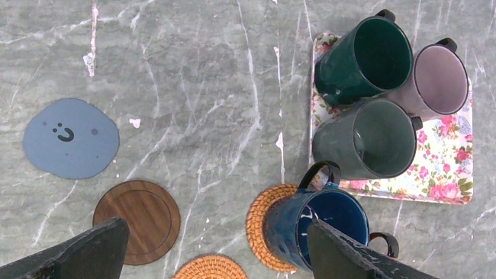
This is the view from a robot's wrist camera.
Input: From this photo, how wide is the dark green cup @ x=374, y=61? A rough figure will do.
Output: 3 inches
Input: Distance of the navy cup @ x=327, y=203 from the lens? A rough figure will do.
Output: 14 inches
Input: For the log: distance between the grey-blue coaster @ x=71, y=137 and the navy cup @ x=327, y=203? A rough figure will do.
Output: 11 inches
